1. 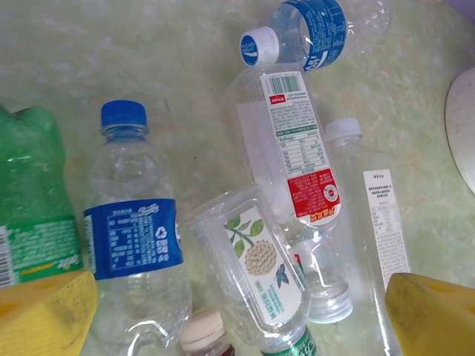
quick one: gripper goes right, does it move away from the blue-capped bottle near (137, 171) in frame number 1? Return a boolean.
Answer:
True
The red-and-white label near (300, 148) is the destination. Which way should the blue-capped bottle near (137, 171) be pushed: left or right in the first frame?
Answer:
Right
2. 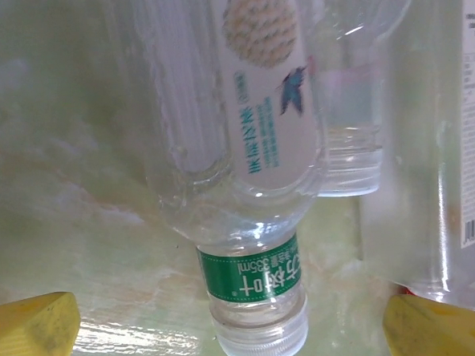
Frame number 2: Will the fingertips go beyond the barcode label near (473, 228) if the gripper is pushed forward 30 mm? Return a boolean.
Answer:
False
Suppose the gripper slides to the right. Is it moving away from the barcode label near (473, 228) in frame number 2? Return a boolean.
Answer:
False
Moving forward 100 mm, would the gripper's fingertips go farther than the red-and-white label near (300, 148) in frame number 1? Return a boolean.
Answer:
False
